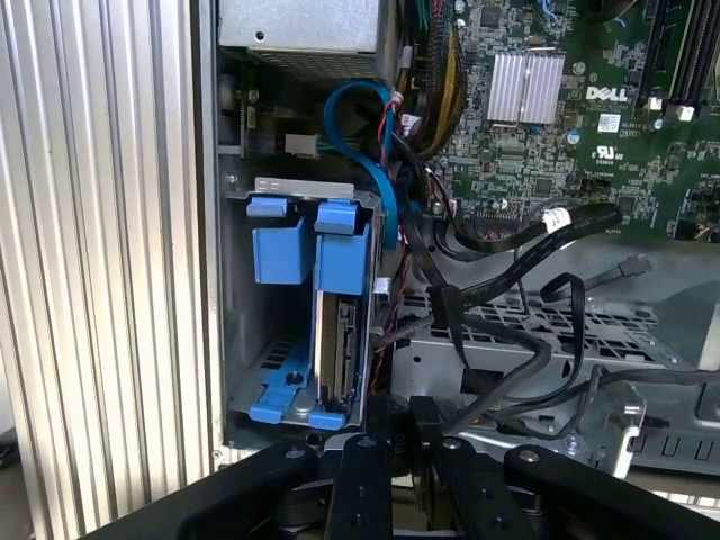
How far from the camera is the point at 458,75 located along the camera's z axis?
0.226m

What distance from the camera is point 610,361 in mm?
256

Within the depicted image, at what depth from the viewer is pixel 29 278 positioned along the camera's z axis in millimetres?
402

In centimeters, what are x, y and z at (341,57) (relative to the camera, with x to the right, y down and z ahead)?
(-0.8, -8.8, 17.8)

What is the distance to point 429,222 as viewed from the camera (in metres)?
0.330

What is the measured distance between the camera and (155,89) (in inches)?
13.42

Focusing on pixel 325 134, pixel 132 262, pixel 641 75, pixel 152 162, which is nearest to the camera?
pixel 325 134

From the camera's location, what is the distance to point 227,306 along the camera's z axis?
22.3 centimetres

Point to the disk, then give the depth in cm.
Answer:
[338,349], 21.4 cm

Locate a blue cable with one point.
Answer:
(388, 198)

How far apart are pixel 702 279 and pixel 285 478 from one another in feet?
1.157

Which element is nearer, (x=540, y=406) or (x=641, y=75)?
(x=540, y=406)

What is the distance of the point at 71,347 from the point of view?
16.35 inches

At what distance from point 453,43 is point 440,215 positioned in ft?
0.412

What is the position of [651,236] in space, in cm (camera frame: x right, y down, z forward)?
(21.0, -2.8, 31.8)

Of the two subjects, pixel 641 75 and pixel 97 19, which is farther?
pixel 97 19

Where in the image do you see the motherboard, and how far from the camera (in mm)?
(563, 125), 296 mm

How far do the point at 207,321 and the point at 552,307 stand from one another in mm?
255

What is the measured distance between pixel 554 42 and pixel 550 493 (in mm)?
284

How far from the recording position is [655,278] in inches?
12.90
